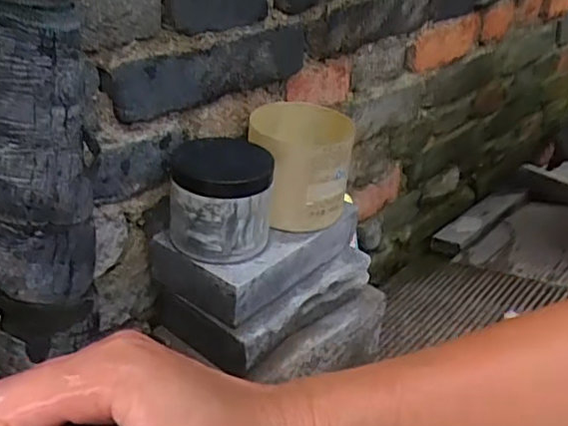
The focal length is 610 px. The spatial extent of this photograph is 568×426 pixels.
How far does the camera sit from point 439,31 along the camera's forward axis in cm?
84.7

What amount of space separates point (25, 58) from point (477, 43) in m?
0.772

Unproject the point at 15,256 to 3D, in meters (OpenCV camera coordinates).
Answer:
(-0.176, 0.029, 0.396)

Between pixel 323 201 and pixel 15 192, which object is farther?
pixel 323 201

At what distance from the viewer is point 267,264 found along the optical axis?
0.536 m

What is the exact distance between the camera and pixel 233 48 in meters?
0.563

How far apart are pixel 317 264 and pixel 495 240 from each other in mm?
528

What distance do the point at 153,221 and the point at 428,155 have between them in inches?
20.76

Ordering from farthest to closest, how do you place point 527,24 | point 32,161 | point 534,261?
point 527,24 > point 534,261 > point 32,161

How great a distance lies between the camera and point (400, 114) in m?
0.838

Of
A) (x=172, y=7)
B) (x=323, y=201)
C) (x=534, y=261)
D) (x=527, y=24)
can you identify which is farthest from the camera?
(x=527, y=24)

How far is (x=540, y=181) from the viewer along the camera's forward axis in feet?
3.961

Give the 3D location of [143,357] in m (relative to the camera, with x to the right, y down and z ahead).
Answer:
(-0.049, 0.050, 0.209)

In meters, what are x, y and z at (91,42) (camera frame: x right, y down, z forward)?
(-0.146, -0.130, 0.462)

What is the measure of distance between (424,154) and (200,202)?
0.525 m

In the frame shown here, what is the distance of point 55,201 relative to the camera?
38.7cm

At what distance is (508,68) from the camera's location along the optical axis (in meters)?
1.068

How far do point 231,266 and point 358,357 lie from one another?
0.216 m

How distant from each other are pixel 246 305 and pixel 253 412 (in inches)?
12.21

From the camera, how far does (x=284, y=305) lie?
56.8cm

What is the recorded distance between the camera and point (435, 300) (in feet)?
2.806

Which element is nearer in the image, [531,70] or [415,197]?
[415,197]
